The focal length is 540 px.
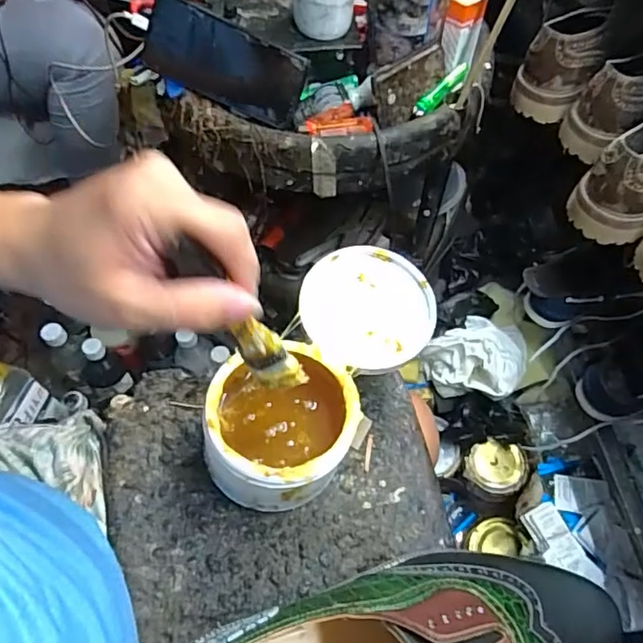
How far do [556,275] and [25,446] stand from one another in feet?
2.018

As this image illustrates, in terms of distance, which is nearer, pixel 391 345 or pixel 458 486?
pixel 391 345

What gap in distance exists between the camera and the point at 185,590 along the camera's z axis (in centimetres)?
37.6

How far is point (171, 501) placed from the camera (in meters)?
0.409

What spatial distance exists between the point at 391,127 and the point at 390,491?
0.368m

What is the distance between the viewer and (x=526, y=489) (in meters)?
0.781

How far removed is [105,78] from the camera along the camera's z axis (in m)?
0.900

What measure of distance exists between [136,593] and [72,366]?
662 mm

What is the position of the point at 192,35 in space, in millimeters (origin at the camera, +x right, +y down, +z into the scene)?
(-210, -474, 921)

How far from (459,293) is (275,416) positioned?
0.549 m

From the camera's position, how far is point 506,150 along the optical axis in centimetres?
97.6

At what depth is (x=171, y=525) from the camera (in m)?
0.400

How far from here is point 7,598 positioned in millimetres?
264

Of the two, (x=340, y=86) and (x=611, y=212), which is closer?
(x=611, y=212)

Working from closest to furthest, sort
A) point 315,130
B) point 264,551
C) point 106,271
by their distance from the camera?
point 106,271 < point 264,551 < point 315,130

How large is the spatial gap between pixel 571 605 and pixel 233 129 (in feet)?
1.714

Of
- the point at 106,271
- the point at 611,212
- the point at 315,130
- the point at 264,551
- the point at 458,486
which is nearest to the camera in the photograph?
the point at 106,271

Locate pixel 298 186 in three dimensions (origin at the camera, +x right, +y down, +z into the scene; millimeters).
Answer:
(-24, -149, 605)

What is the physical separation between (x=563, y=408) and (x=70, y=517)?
2.194 feet

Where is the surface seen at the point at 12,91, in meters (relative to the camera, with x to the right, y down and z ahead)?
(-0.521, -0.390, 0.958)

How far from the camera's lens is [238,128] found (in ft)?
1.896

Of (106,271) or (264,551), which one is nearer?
(106,271)

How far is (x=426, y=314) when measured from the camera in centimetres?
44.2
